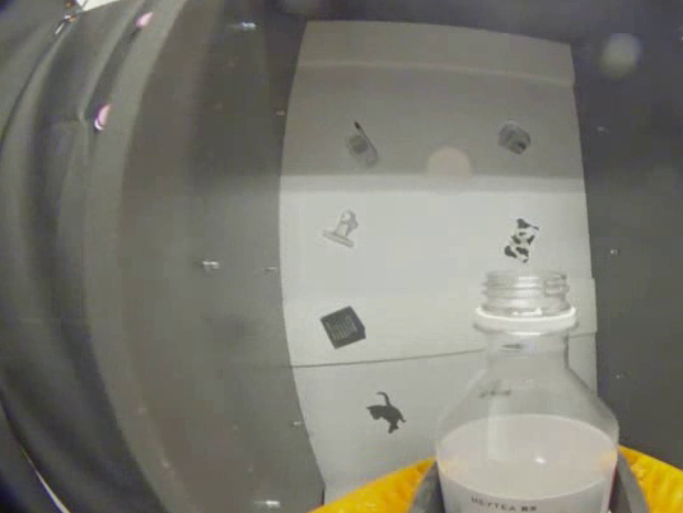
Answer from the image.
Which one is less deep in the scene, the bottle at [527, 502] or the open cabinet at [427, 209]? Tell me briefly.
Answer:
The bottle sits closer.
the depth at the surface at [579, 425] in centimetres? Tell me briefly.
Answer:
Depth: 8.8 centimeters.
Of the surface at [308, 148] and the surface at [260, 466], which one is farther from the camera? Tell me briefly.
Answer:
My answer is the surface at [308, 148].
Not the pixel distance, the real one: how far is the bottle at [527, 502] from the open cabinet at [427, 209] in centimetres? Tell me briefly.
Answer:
Close to 37.7 centimeters.
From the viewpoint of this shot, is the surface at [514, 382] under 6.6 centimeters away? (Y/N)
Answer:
N
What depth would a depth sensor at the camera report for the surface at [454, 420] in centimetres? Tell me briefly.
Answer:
Somewhere near 10.9 centimeters.
